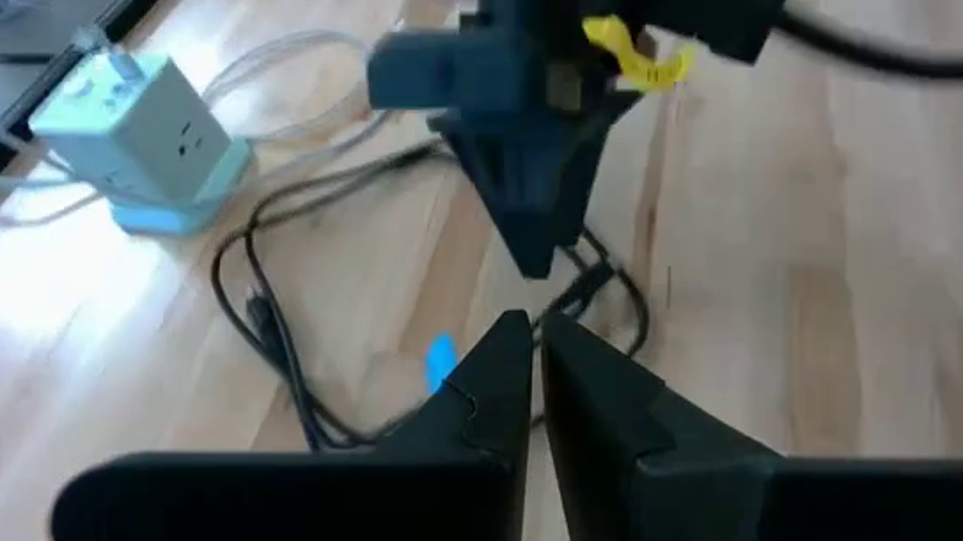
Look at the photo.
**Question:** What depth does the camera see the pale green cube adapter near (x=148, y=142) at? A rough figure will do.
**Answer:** 0.32 metres

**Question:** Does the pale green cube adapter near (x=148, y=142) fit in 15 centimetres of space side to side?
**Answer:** yes

